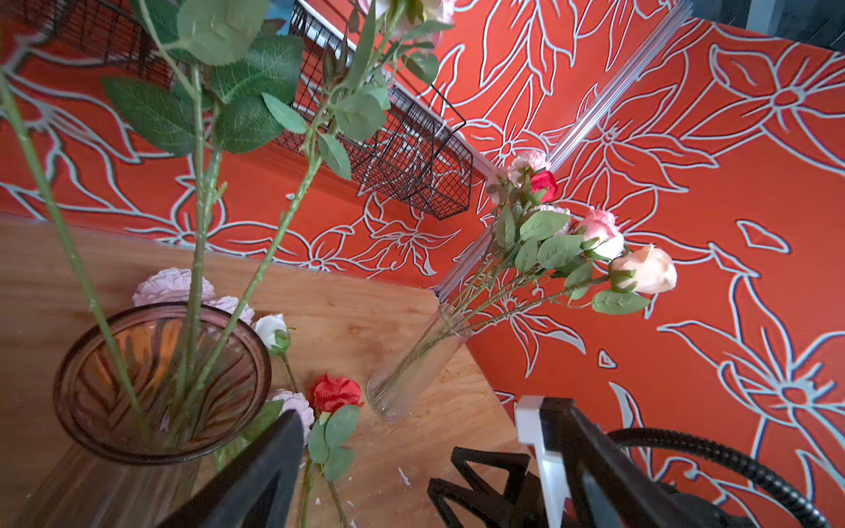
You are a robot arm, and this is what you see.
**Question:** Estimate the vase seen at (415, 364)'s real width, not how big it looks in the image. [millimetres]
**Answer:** Roughly 74 mm.

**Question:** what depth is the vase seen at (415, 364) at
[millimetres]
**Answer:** I'd say 480 mm.

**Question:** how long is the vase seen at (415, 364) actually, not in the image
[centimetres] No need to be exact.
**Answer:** That's around 21 cm.

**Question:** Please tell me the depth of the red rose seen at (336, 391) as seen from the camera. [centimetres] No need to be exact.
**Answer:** Close to 42 cm.

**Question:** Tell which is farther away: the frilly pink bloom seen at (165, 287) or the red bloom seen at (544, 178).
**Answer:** The red bloom, by depth.

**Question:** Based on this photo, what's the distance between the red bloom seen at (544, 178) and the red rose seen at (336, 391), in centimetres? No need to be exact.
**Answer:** It comes to 45 cm.

